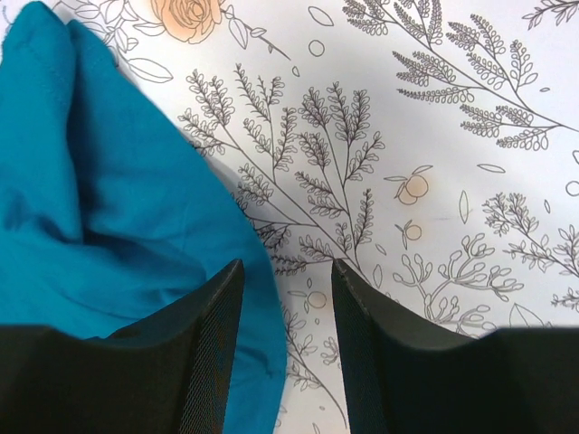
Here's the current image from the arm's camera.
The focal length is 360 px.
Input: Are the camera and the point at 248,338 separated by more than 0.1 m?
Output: yes
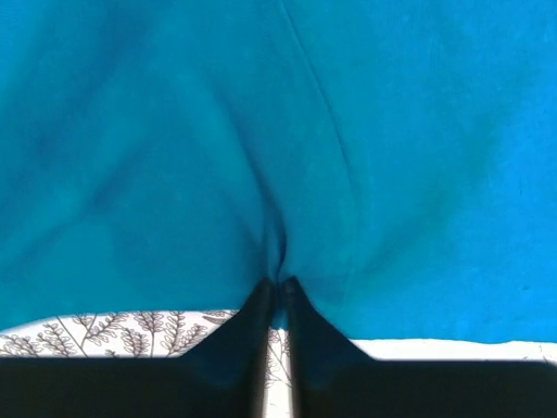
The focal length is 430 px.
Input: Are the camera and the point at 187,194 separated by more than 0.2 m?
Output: no
